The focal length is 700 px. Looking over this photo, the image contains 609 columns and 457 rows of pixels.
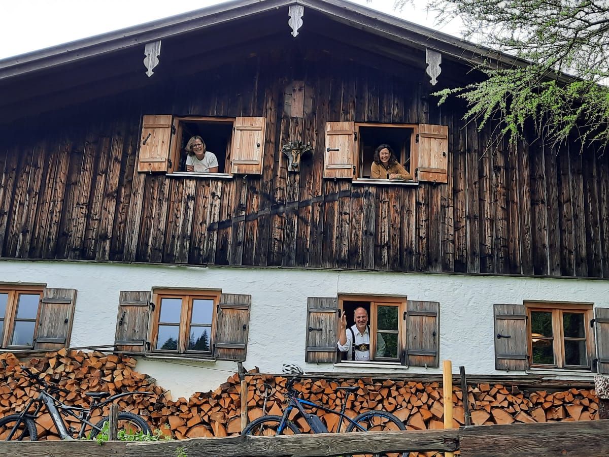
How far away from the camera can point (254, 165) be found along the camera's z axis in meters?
9.33

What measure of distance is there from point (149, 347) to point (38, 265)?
5.99ft

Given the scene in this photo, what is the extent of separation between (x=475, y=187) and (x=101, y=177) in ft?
16.4

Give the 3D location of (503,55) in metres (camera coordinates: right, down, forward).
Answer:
(2.40, -2.09, 8.32)

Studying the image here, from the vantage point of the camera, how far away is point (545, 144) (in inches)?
366

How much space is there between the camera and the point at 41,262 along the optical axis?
9.07 metres

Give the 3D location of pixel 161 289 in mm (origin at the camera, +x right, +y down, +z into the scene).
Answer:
(-1804, 768, 8938)

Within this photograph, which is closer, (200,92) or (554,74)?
(554,74)

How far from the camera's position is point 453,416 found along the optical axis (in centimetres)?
801

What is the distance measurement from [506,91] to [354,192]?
2.59 m

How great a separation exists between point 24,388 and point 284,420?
10.4 ft

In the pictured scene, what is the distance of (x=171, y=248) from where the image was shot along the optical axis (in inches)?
356

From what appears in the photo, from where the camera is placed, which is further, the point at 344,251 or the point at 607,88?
the point at 344,251

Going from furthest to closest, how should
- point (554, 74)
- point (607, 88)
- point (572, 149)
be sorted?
point (572, 149), point (554, 74), point (607, 88)

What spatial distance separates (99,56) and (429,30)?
4.23 m

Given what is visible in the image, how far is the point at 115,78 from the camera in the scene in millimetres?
9718

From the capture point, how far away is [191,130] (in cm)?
1028

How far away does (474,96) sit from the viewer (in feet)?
24.4

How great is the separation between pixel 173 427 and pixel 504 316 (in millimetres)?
4183

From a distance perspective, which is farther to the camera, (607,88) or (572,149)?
(572,149)

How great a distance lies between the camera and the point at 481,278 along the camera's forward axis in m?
8.72

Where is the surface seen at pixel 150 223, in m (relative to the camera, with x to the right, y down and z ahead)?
(-2.00, -0.06, 9.19)

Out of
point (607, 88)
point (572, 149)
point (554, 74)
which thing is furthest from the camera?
point (572, 149)
